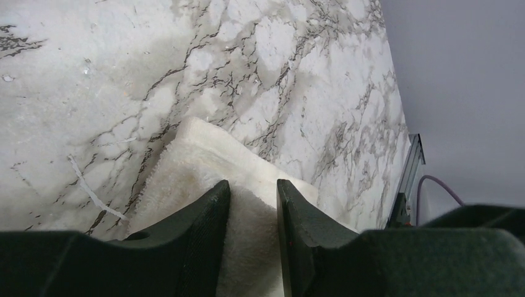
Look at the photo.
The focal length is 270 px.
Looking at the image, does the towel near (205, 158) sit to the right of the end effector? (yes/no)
No.
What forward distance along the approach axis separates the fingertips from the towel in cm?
~1.2 cm.
